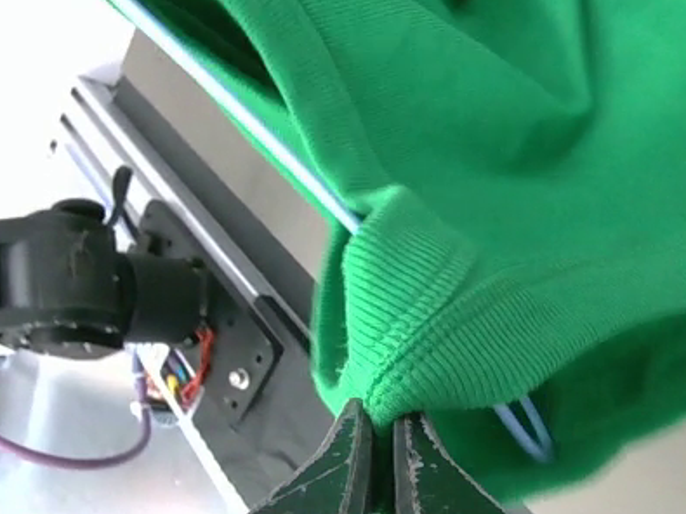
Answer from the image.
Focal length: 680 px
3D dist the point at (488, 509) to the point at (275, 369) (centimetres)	37.5
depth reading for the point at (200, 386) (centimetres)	50.0
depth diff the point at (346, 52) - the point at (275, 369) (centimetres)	-23.9
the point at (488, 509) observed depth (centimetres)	8.4
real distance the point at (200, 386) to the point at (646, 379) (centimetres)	34.3
